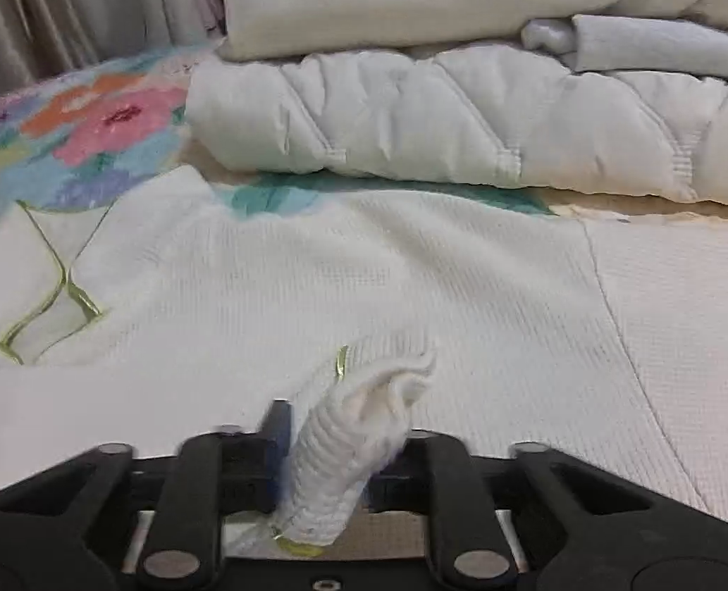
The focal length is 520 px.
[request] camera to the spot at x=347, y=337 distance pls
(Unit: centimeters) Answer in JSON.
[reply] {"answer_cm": 22.1}
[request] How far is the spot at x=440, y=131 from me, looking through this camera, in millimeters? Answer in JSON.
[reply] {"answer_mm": 273}
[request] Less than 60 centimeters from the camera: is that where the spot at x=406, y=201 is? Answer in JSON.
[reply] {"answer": true}
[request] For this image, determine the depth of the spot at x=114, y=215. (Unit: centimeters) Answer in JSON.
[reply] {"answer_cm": 28.3}
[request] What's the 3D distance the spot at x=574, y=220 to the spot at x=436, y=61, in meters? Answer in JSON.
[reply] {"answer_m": 0.118}
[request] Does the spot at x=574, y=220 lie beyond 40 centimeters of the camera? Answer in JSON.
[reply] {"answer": false}
